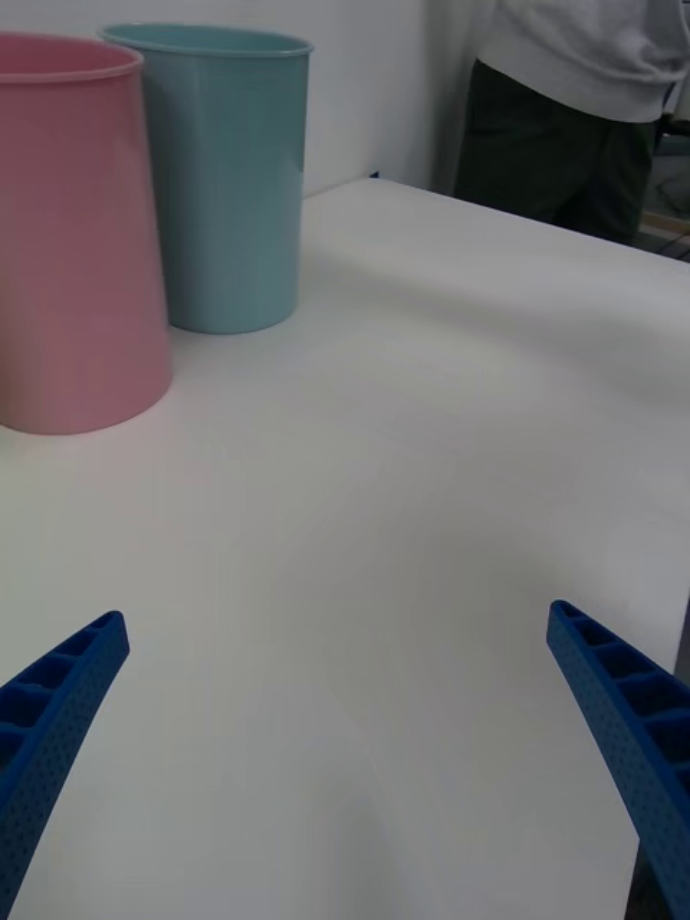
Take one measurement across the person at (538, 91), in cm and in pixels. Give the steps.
True span ≈ 34.9 cm
Endpoints: (471, 72), (655, 124)
Span in pixels = √((655 - 471)² + (124 - 72)²) = 191 px
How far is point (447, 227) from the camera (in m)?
0.790
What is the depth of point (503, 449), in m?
0.436
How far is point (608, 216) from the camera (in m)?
1.109
